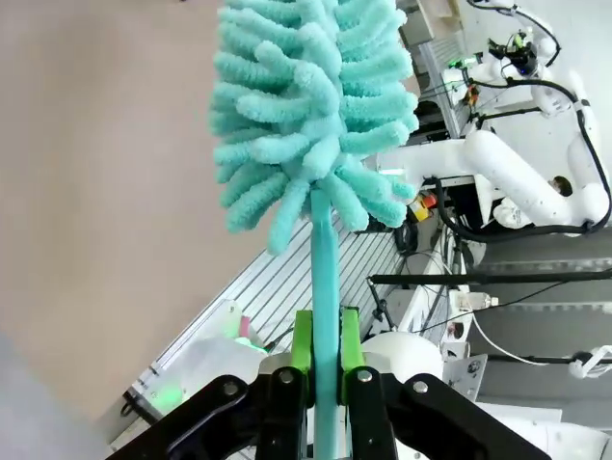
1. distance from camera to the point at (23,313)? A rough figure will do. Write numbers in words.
Twenty-six centimetres.
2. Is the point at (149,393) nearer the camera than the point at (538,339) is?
Yep.
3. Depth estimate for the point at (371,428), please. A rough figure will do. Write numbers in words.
Eight centimetres.
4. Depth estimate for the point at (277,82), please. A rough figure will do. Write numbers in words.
Eleven centimetres.
